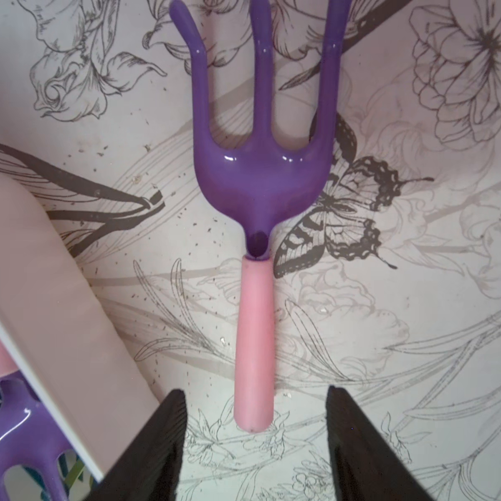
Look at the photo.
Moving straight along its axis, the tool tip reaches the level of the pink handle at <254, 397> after 47mm.
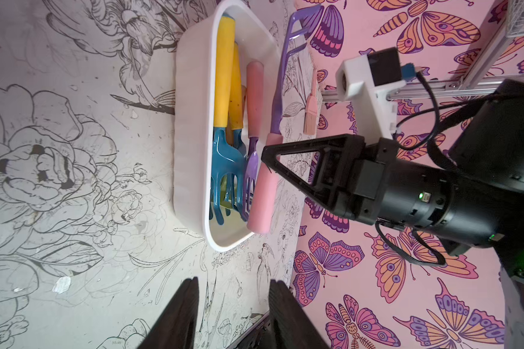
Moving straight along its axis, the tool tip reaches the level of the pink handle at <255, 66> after 261mm.
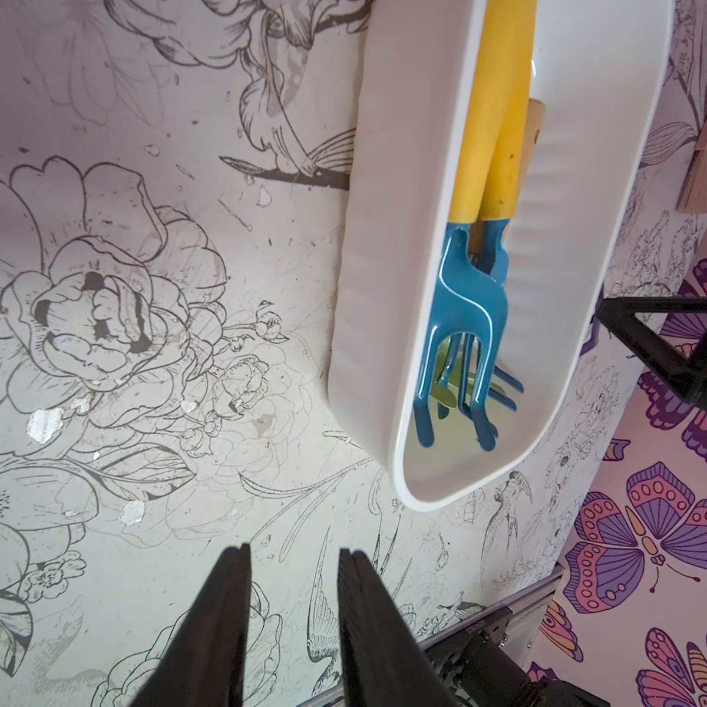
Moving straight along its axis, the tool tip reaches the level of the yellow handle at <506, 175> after 158mm.
